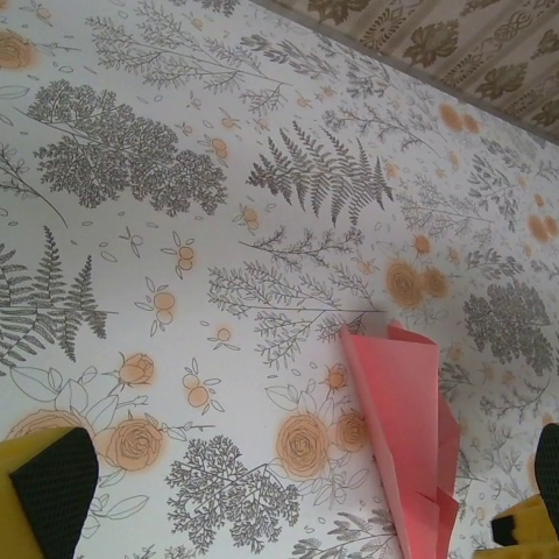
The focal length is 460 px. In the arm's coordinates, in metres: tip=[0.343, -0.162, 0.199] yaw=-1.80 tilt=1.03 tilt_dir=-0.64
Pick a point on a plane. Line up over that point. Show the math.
Plane: at (408, 419)
Where the gripper would land: (116, 479)
Error right in the image ≈ 0.173 m
Error up in the image ≈ 0.039 m
Image right, in the arm's axes = (cos(yaw), sin(yaw)) = (cos(-1.80), sin(-1.80)) = (-0.227, -0.974)
Image up, in the arm's axes = (-sin(yaw), cos(yaw)) = (0.974, -0.227)
Move = error right * image right + error up * image up = 0.173 * (-0.227, -0.974) + 0.039 * (0.974, -0.227) = (-0.001, -0.177) m
Target = tip + move = (0.343, -0.162) + (-0.001, -0.177) = (0.342, -0.339) m
Distance to move = sqrt((-0.001)^2 + (-0.177)^2) = 0.177 m
Already lined up (within 0.02 m)? 0.177 >= 0.02, so no
